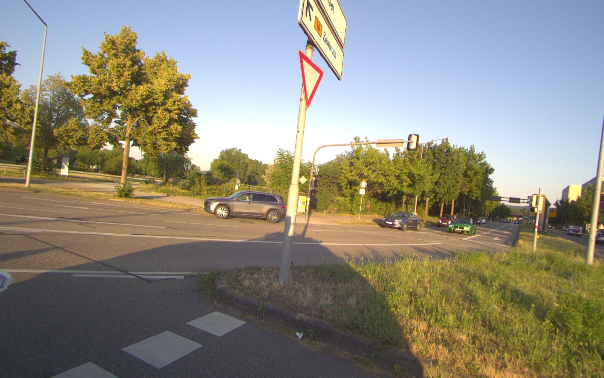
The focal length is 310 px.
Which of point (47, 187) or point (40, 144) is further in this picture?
point (40, 144)

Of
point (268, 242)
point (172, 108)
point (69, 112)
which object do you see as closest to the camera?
point (268, 242)

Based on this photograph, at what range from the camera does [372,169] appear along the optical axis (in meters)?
33.1

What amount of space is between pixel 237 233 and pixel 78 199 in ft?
38.4

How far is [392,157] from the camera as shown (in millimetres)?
33184

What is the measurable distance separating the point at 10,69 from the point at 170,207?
591 inches

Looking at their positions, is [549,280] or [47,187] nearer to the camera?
[549,280]

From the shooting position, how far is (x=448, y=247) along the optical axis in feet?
50.5

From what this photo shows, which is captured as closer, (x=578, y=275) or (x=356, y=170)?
(x=578, y=275)

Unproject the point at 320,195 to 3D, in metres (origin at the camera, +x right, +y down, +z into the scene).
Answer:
(1.82, -0.26, 33.09)

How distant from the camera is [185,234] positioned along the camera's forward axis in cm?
976

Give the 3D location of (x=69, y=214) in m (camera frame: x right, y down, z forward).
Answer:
(-8.28, 0.57, 11.00)

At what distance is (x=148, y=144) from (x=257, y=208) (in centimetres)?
836

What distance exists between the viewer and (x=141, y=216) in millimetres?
13167

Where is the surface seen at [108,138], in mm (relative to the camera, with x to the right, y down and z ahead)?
(-12527, -3624, 19934)

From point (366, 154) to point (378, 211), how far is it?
10.4m

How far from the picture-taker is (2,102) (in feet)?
62.9

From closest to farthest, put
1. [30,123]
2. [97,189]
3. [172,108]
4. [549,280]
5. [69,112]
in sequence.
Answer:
1. [549,280]
2. [172,108]
3. [30,123]
4. [97,189]
5. [69,112]

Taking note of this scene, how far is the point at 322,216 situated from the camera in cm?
2854

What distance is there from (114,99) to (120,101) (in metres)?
0.36

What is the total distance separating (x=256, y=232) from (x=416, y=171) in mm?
23305

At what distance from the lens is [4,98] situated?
1909cm

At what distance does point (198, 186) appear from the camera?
3443 centimetres
